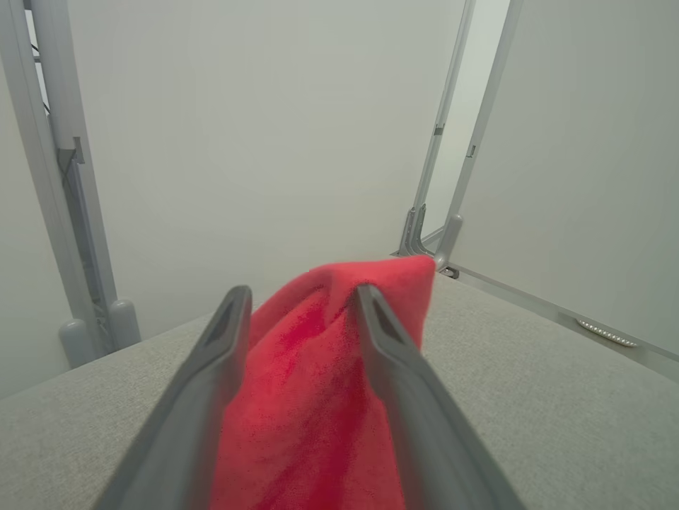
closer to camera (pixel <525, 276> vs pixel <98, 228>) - Pixel <98, 228>
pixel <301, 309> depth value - 0.113 metres
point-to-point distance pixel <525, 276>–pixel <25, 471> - 1.086 metres
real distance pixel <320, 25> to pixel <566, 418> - 0.674 metres
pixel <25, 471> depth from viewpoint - 0.182 metres
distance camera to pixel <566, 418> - 0.297 metres
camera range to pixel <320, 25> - 0.623 metres
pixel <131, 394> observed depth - 0.249 metres
